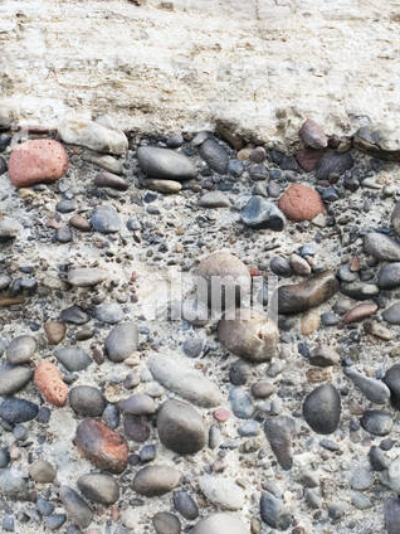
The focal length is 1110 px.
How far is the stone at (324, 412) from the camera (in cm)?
283.8
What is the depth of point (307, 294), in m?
2.920
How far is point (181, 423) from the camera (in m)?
2.742
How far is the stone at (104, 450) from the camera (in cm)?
275.2
